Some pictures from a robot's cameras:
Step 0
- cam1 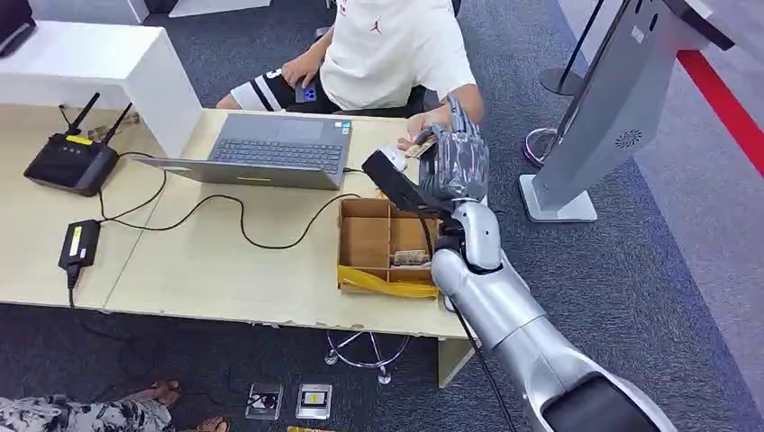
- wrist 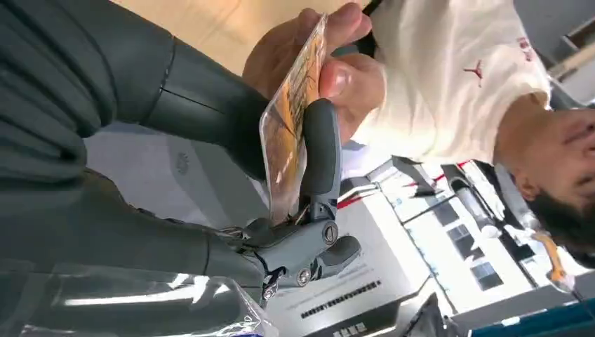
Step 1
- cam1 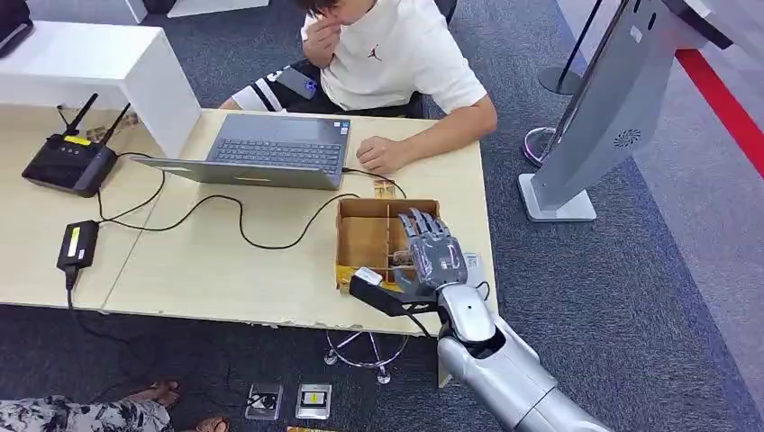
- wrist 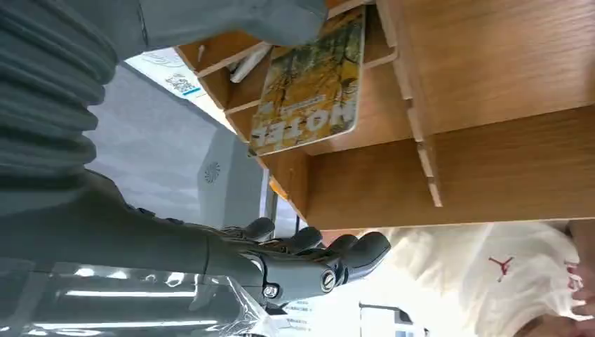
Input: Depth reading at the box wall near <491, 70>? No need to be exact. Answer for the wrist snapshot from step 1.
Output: 162 millimeters.
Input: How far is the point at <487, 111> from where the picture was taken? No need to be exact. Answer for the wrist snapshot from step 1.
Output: 182 millimeters.
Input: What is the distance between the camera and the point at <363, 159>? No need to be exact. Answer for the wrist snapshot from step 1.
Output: 223 millimeters.
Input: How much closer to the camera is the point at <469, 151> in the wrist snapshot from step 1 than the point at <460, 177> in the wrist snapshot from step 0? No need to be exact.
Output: 1449 millimeters.
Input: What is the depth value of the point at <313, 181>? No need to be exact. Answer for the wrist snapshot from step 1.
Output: 237 millimeters.
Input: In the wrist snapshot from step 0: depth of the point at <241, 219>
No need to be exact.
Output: 1065 millimeters.
